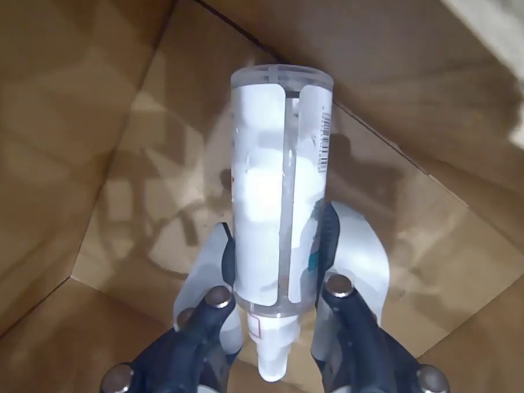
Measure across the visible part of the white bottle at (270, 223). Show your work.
Physical size ≈ 3.2 cm
Edges: (233, 223), (318, 223)
Size in the image = 318 - 233 = 85 px
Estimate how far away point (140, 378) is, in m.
0.070
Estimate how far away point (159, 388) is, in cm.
6.3
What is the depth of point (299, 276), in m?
0.112
